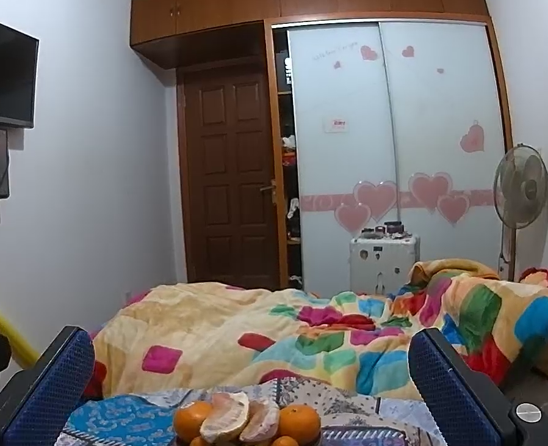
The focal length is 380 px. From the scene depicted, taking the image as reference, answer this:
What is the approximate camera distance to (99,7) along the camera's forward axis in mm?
1969

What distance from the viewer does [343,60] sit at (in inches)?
87.89

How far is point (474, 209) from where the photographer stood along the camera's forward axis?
2.126 m

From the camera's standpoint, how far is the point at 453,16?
2.032m

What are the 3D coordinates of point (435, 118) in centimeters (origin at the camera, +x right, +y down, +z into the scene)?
(101.3, -65.0, 214.5)

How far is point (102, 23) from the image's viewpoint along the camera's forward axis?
2.025 metres

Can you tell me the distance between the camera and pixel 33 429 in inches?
2.78

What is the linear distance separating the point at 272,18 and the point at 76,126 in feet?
4.635

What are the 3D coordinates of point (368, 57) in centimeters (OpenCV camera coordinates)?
(61.3, -105.0, 220.0)

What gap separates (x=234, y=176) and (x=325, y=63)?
118.5cm

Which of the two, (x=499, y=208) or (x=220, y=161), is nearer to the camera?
(x=499, y=208)

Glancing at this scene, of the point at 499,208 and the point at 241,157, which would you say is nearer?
the point at 499,208

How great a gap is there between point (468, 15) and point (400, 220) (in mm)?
1490

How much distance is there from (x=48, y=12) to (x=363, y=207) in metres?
2.141

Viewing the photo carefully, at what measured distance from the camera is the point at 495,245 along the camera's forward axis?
2.095m

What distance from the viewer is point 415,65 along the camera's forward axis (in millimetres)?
2138

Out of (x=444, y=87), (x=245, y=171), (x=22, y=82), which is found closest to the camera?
(x=22, y=82)

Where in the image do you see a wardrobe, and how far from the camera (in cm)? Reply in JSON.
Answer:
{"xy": [389, 147], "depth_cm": 222.2}
